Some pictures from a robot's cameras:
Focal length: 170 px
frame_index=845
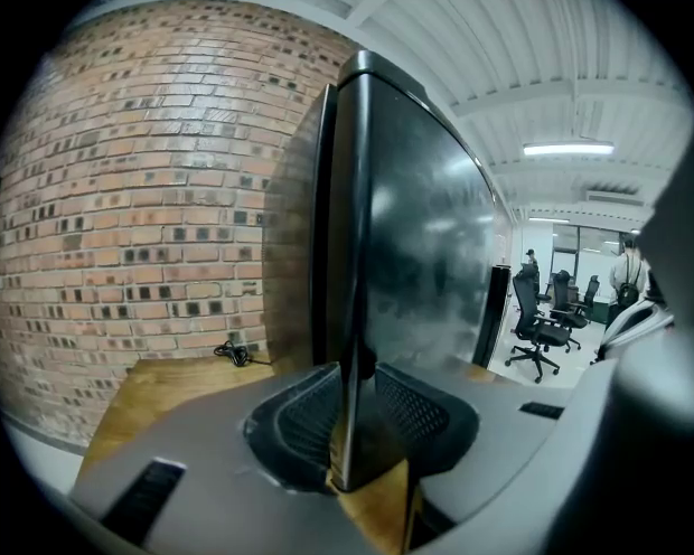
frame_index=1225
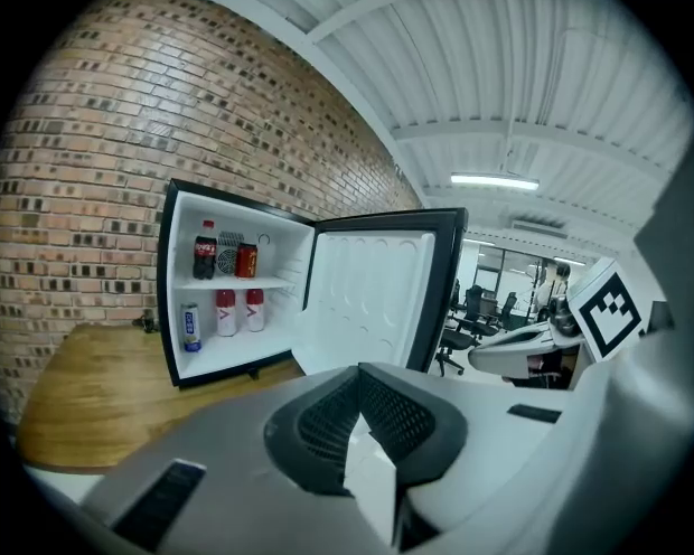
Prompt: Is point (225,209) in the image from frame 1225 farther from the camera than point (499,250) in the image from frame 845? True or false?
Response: false

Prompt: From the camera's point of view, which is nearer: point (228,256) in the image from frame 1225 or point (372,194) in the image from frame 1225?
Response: point (228,256) in the image from frame 1225

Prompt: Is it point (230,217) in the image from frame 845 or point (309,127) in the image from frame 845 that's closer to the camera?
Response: point (309,127) in the image from frame 845

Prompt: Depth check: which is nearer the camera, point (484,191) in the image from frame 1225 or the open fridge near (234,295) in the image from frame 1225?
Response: the open fridge near (234,295) in the image from frame 1225

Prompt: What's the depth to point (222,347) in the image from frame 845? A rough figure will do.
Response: about 489mm

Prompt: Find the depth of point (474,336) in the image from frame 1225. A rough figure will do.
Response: about 2543mm

